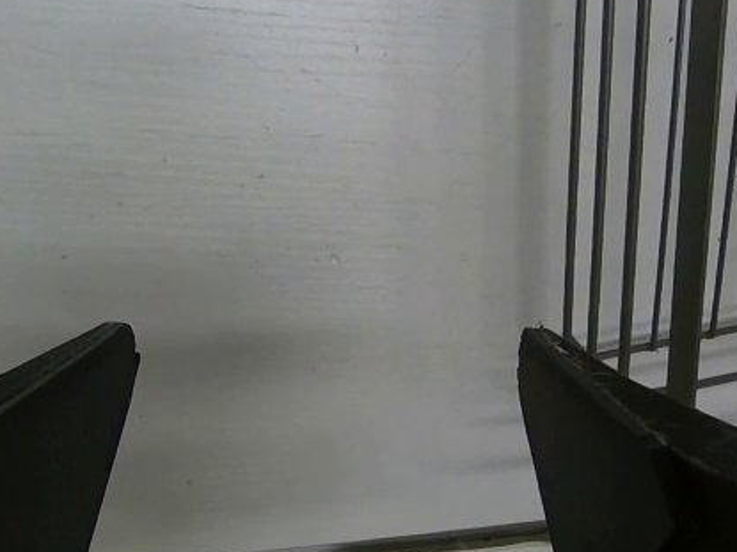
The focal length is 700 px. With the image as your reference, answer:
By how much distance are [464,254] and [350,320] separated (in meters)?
0.053

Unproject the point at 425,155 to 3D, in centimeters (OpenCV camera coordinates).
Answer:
(2.2, -4.6, 26.8)

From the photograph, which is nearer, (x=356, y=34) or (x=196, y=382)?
(x=356, y=34)

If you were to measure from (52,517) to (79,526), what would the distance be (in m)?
0.012

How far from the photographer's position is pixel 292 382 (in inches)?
11.11

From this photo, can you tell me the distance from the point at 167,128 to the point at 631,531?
0.654ft

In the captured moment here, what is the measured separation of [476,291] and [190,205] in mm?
122

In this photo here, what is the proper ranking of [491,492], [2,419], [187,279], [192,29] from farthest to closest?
[491,492], [187,279], [192,29], [2,419]

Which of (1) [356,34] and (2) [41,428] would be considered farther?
(1) [356,34]

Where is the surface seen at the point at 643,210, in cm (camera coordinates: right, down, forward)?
(11.9, -2.8, 30.4)

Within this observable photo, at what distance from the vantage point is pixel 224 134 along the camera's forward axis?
24.5cm

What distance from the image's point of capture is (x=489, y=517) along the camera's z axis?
1.090 feet

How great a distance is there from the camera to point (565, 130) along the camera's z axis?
0.925ft

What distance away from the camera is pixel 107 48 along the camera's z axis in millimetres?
226

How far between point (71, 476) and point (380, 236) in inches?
6.79

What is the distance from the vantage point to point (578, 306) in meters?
0.309

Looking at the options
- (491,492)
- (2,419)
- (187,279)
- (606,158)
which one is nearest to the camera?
(2,419)

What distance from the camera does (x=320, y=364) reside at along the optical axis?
283mm

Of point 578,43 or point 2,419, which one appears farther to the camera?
point 578,43

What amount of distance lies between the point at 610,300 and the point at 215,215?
0.177 metres

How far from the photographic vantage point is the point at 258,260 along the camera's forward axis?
0.263 metres

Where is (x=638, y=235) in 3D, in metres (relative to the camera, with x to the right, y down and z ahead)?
(0.118, -0.018, 0.307)

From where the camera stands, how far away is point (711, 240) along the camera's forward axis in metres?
0.320
